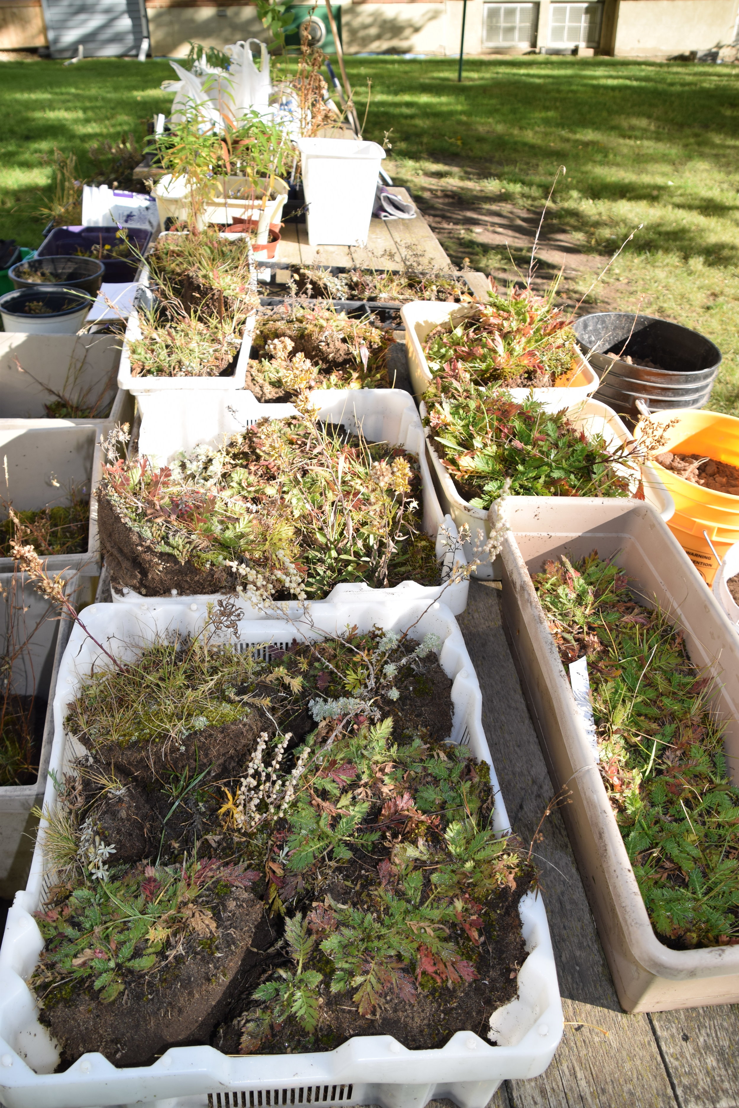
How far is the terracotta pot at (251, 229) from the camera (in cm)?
334.4
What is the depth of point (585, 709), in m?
1.581
